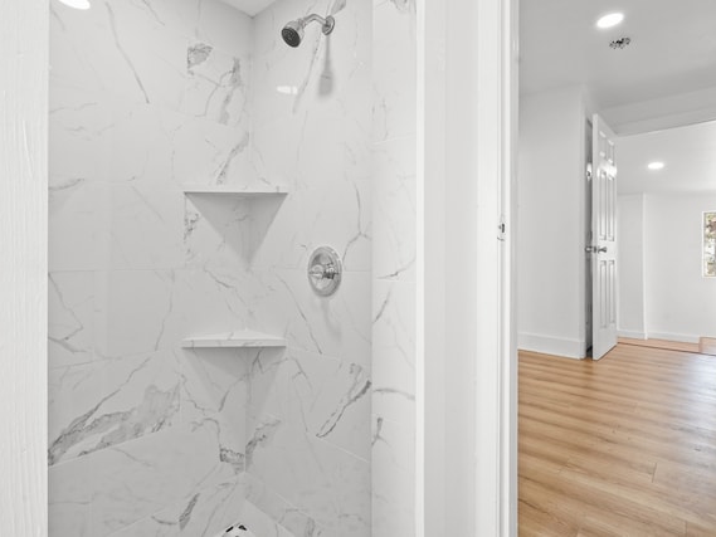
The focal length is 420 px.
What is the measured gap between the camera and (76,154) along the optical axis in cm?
141

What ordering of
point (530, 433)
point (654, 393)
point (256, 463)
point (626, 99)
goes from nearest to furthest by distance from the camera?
point (256, 463), point (530, 433), point (654, 393), point (626, 99)

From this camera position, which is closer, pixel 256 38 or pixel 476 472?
pixel 476 472

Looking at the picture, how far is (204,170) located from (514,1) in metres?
1.27

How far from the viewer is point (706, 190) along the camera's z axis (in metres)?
7.57

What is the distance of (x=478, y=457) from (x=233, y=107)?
1.64 metres

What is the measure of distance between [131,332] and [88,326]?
15 centimetres

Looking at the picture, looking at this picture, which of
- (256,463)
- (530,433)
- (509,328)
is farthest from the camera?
(530,433)

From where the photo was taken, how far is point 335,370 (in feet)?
4.96

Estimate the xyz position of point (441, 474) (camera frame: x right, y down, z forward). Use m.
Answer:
(0.20, 0.50, 1.00)

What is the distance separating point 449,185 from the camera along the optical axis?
1.02m

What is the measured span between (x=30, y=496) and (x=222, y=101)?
1.76 m

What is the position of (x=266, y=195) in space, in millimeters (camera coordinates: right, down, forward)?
(-384, -306, 1752)

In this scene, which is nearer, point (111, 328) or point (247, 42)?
point (111, 328)

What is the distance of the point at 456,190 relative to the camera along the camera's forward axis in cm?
104

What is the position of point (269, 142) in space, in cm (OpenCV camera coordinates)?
(-37, -54, 178)

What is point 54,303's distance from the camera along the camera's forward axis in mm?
1359

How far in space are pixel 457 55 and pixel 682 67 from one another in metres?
3.46

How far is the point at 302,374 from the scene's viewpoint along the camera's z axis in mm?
1636

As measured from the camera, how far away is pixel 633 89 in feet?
12.4

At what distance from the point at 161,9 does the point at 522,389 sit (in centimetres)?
298

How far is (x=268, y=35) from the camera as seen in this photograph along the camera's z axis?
1787 mm

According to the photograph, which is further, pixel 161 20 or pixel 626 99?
pixel 626 99
